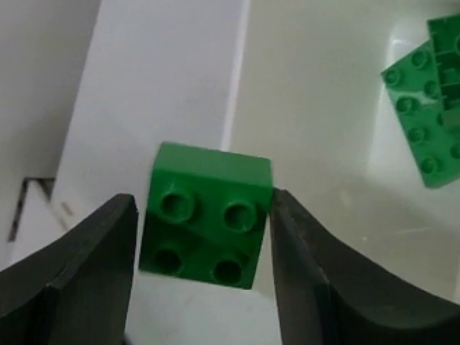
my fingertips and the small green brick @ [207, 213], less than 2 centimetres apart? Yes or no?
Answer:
Yes
